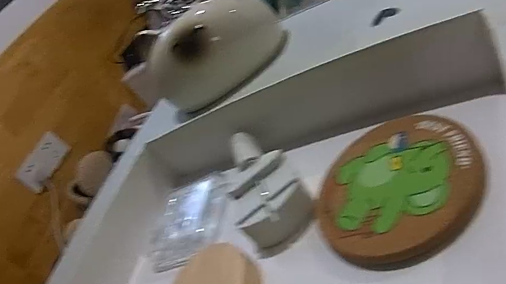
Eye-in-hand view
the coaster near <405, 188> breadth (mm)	94
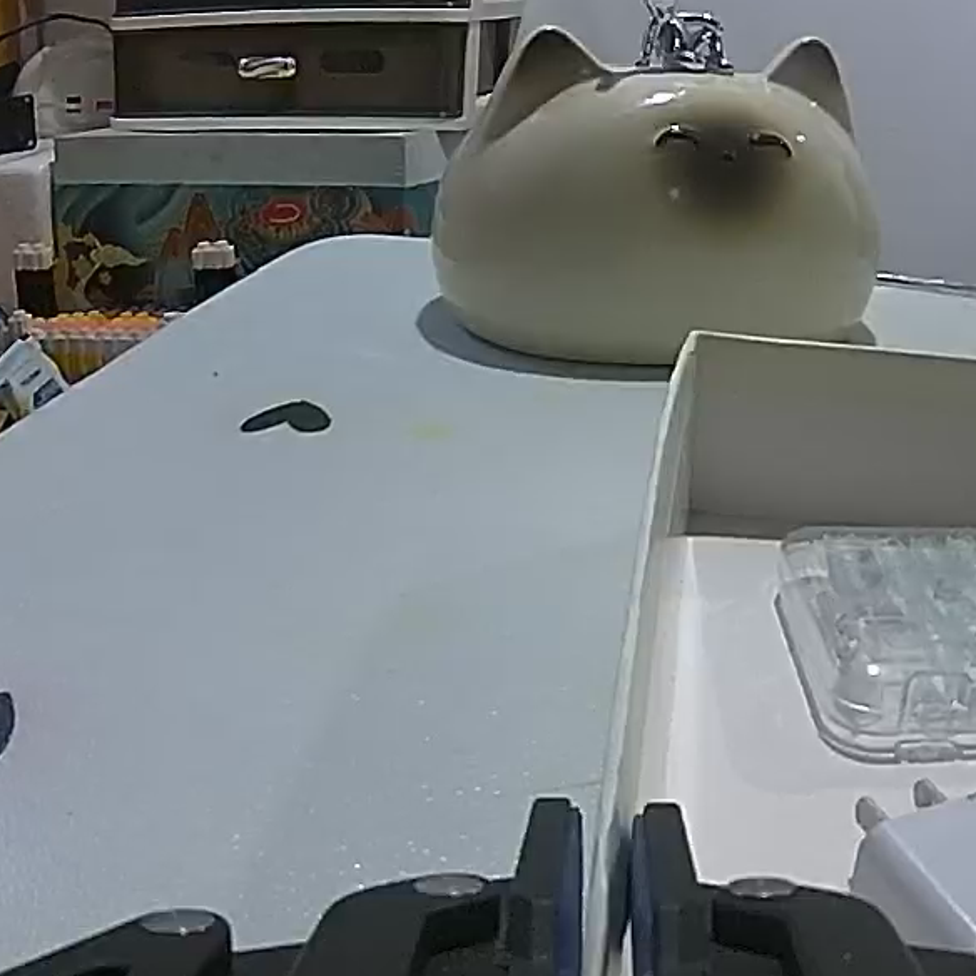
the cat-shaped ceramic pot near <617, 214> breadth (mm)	110
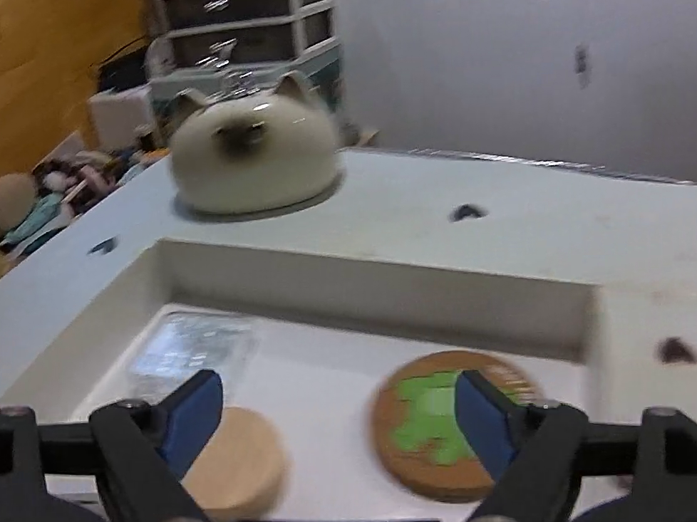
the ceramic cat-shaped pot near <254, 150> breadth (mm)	120
